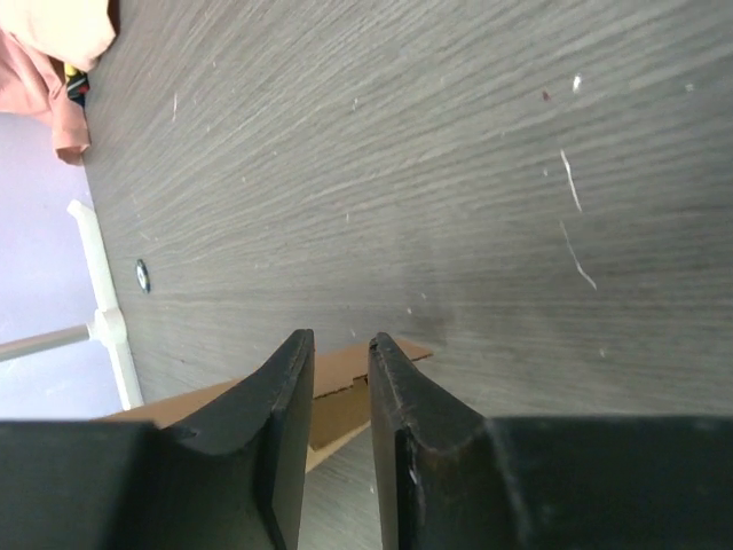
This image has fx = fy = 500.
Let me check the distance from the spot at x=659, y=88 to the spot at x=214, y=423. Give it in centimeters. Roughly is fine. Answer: 12 cm
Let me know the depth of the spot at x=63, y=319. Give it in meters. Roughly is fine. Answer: 0.73 m
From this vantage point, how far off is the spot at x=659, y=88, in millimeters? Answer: 115 mm
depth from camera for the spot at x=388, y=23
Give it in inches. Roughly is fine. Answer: 7 in
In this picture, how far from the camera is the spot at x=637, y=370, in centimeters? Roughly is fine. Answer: 13 cm
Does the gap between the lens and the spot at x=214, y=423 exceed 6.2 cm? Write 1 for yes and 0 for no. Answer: 1
